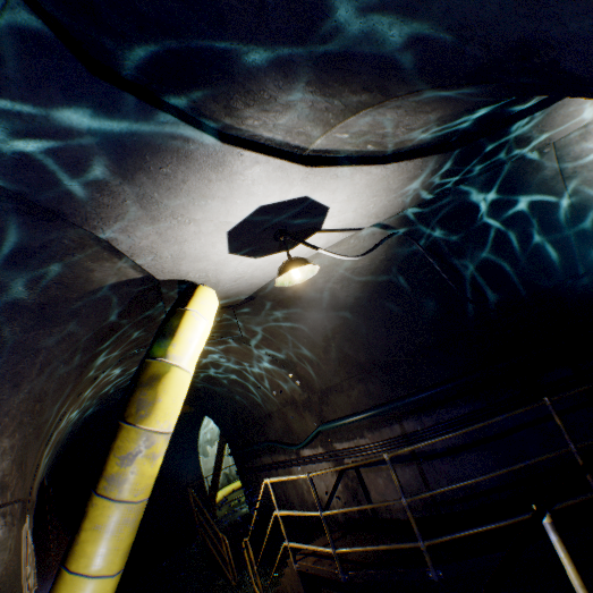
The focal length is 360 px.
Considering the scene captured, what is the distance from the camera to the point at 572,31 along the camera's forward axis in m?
1.03

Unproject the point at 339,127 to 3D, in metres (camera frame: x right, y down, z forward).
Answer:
(0.31, -1.20, 2.54)

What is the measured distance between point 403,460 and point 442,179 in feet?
13.8

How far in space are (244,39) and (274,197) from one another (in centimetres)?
148

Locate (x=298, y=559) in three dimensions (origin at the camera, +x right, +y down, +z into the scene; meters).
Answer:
(0.05, 4.08, 5.70)

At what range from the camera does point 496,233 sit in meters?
4.94

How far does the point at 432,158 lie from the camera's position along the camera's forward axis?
133 inches

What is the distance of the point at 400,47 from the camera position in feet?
4.86

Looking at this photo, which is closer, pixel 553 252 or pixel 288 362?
pixel 553 252

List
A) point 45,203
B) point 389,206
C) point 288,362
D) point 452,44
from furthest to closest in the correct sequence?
point 288,362
point 389,206
point 45,203
point 452,44

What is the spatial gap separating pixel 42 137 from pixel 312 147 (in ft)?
5.64

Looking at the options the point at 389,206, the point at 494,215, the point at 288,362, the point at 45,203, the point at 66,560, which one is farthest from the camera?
the point at 288,362

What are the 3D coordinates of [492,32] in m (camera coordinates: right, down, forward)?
(0.67, -0.90, 1.20)

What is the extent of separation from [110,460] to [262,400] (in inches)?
229

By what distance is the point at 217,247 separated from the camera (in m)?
3.53

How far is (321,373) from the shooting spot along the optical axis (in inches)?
256

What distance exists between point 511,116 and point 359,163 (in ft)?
5.25

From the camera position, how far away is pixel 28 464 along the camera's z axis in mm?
3770

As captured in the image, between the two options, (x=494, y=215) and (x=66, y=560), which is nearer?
(x=66, y=560)

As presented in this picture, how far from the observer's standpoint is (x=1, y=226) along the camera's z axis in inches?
92.5

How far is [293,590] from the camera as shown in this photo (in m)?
5.85

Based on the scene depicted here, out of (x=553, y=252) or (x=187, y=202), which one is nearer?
(x=187, y=202)

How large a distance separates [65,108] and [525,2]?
1919mm
